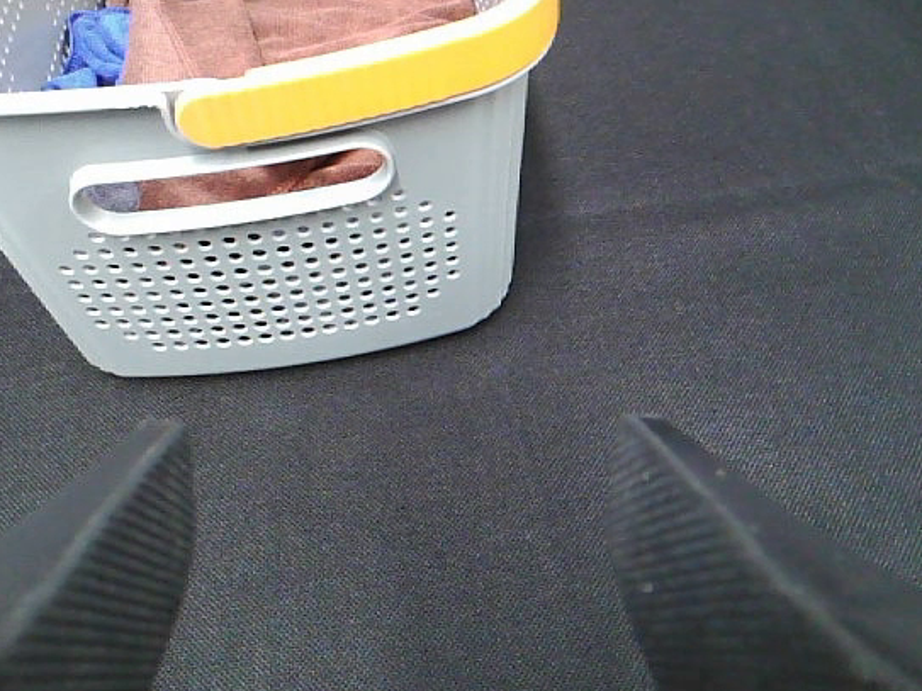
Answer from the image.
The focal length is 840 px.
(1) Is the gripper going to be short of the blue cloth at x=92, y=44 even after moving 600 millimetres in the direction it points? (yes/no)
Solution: no
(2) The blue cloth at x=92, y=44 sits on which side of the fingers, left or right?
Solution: left
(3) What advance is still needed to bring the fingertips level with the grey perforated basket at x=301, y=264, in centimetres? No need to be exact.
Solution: 24
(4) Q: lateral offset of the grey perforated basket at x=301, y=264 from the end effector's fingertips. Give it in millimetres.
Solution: left: 38
